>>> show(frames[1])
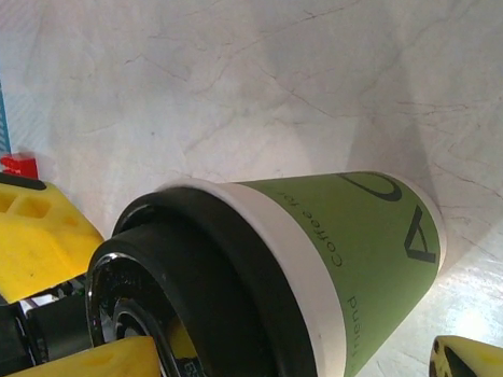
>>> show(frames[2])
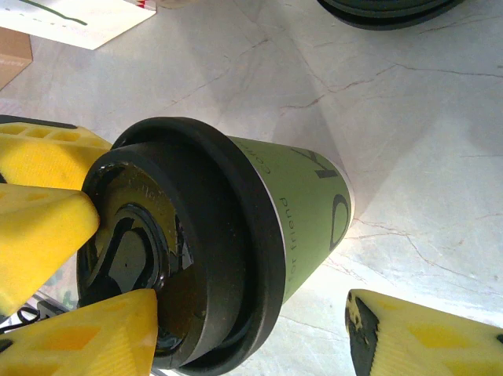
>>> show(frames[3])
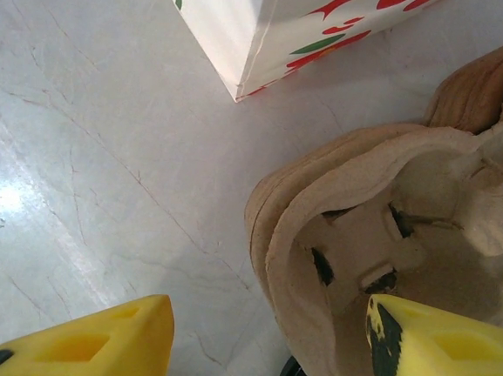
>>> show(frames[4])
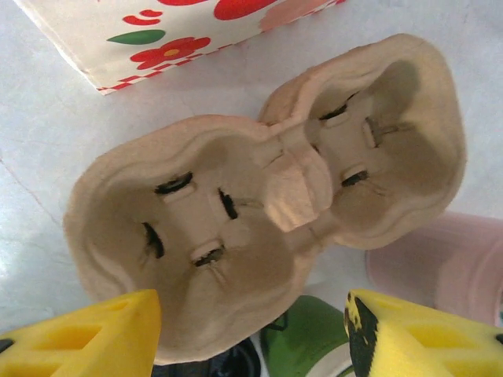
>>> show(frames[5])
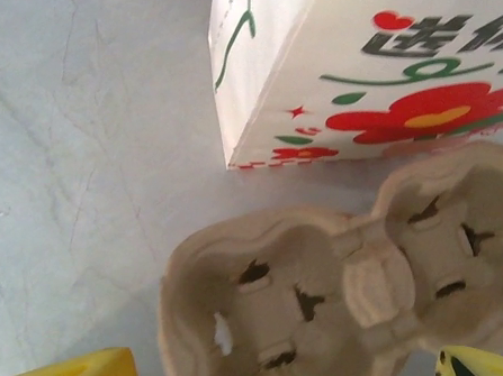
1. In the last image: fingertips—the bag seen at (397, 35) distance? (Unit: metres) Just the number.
0.104
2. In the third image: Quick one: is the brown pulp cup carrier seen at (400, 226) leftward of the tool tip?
No
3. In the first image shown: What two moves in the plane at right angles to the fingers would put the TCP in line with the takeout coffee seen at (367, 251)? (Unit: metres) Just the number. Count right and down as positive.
(0.023, -0.002)
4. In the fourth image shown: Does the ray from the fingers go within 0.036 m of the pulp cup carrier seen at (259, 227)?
Yes
